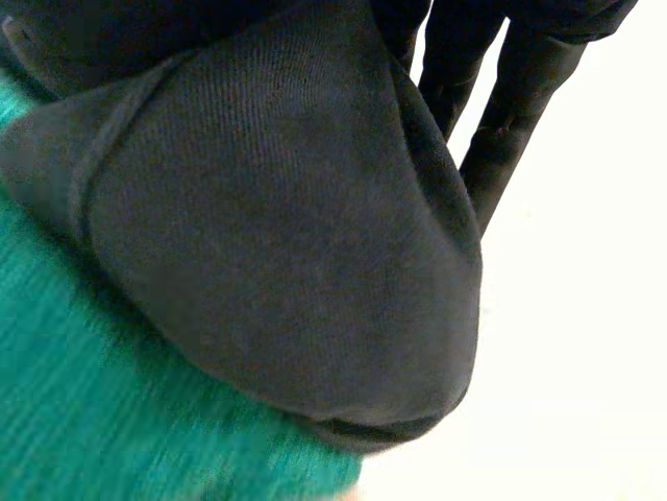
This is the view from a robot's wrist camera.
**depth from camera for point column 558, row 351**
462 millimetres

**What's the camera depth reading for point column 570, row 363?**
458 millimetres

**what is distance of point column 568, row 358 to the camera**
459 millimetres

**Please give distance of point column 568, row 358 from point column 589, row 286.**
86 millimetres

**point column 515, row 193 further than 1000 millimetres from cam
Answer yes or no.**
no

**Along the viewing direction, how far away is point column 599, row 188?**
486 millimetres

**How far is point column 589, row 286 from me, looking through this camera?**
469 millimetres

